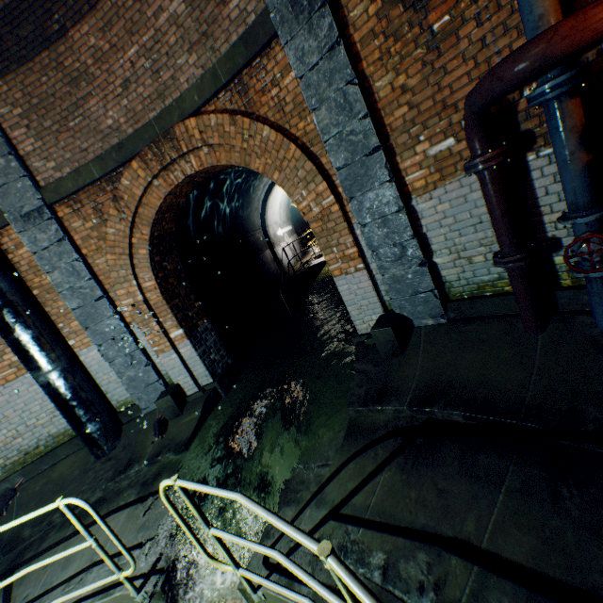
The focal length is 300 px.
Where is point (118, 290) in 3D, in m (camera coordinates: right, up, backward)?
(-3.43, 0.20, -5.64)

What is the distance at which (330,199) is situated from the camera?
13.9 feet

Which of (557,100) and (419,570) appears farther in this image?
(557,100)

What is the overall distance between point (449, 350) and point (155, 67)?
5.91 meters

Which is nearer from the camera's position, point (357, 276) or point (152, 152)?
point (357, 276)

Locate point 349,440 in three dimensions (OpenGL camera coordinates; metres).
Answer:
(0.56, -1.64, -3.55)

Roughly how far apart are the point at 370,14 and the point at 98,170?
472 centimetres

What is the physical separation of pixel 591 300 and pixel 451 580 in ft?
8.76

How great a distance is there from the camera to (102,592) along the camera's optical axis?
3.14 metres

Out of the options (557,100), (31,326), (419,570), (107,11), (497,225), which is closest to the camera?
(419,570)

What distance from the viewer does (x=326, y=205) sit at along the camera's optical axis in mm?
4305

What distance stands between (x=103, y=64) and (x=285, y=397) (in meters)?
6.25

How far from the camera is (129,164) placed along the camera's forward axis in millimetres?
5188

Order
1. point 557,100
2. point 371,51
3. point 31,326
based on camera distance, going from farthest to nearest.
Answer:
point 31,326
point 371,51
point 557,100

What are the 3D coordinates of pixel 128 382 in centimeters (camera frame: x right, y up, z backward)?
(-342, -159, -596)

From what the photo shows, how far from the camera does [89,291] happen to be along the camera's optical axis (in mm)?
5555

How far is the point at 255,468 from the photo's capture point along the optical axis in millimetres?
4145

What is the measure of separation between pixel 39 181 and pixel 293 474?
6.37m

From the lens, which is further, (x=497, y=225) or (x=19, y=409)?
(x=19, y=409)

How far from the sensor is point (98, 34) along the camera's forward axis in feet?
15.2

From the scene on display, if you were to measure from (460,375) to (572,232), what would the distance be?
177cm

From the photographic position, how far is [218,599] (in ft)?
10.7

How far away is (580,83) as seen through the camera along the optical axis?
221 cm
